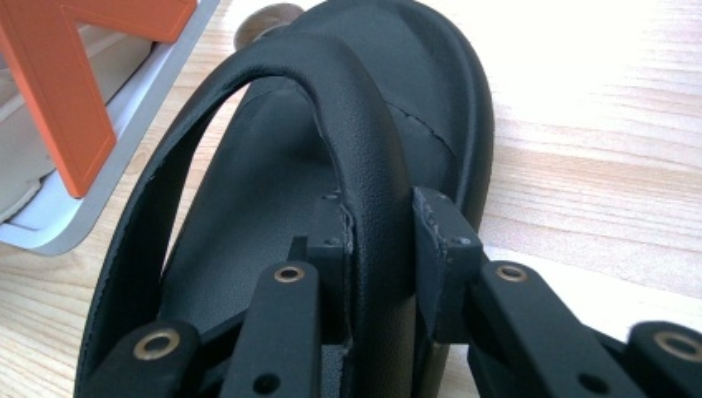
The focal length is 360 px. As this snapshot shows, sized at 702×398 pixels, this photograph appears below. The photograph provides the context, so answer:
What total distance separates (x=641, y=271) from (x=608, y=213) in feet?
0.077

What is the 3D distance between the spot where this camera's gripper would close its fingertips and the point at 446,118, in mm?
50

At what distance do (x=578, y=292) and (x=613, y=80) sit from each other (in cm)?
9.9

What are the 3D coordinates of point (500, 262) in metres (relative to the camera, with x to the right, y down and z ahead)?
(0.030, 0.013, 0.072)

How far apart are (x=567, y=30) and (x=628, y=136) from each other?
2.54 inches

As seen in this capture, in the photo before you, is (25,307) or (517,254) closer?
(517,254)

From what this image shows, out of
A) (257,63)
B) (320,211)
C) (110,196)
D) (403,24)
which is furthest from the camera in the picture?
(110,196)

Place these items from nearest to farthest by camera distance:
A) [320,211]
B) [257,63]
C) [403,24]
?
[320,211], [257,63], [403,24]

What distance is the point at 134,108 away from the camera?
0.205 m

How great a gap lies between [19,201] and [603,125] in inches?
11.33

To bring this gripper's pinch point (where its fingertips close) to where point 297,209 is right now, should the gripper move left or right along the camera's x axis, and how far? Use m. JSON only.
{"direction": "left", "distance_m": 0.028}

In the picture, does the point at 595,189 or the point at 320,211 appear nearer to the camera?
the point at 320,211

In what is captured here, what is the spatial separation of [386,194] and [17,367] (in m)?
0.201

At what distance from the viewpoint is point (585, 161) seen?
14.9 cm

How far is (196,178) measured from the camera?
0.622ft

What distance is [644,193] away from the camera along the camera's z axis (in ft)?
0.456

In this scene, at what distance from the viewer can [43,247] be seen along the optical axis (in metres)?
0.182

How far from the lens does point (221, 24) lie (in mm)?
240

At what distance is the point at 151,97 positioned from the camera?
0.213 metres

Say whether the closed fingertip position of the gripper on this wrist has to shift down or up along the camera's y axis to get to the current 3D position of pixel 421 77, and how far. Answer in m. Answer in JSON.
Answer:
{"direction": "up", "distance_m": 0.058}

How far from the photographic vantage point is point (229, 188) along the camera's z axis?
0.498 feet

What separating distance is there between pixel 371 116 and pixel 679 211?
0.421 ft

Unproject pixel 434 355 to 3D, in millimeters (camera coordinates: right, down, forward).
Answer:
(22, 41, 93)

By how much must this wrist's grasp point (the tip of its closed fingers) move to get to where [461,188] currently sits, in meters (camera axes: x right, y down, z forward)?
(0.027, -0.010, 0.003)

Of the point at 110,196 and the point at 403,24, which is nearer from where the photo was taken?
the point at 403,24

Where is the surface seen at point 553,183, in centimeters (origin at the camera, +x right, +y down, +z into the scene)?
(8.4, -0.6, 14.8)

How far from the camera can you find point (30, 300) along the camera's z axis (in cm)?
18.2
